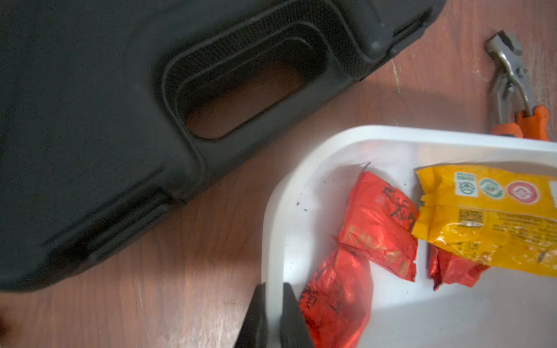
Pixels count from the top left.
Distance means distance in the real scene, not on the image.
Straight-line distance, the spot at pixel [250, 137] to the spot at pixel [460, 319]: 0.241 m.
Straight-line distance, the spot at pixel [465, 219] to the spot at pixel [78, 256]: 0.209 m.
Straight-line distance, the spot at pixel [484, 218] to the spot at pixel [335, 190]: 0.101 m.
The spot at pixel [465, 219] lies at roughly 0.134 m from the camera.
